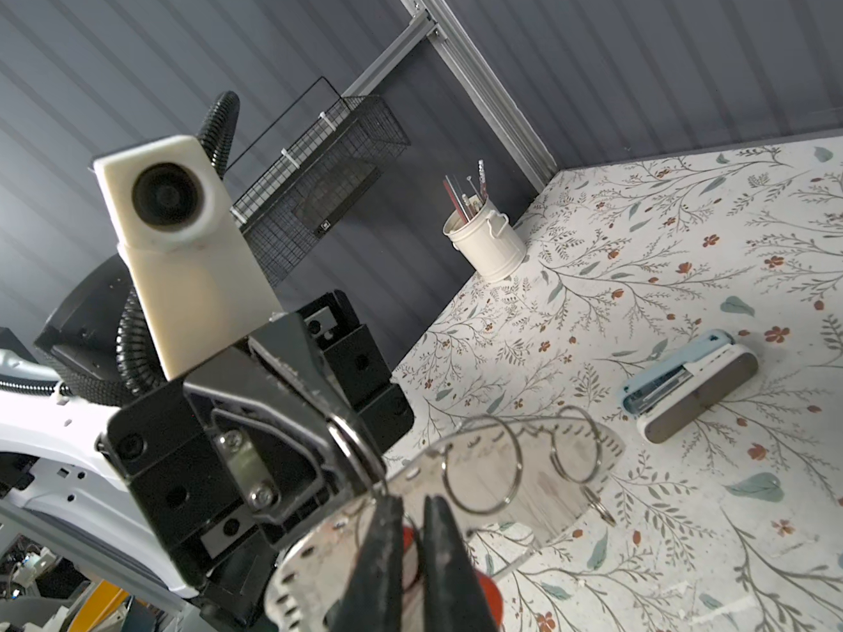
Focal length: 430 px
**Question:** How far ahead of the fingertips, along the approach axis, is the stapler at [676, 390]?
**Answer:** 210 millimetres.

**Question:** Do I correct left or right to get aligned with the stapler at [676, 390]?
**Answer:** Right.

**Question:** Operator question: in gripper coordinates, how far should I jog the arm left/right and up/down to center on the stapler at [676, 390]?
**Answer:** Right: 219 millimetres, down: 152 millimetres.

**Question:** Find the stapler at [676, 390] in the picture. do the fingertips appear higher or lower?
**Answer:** Lower.

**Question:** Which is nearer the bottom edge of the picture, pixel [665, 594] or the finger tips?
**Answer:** Pixel [665, 594].

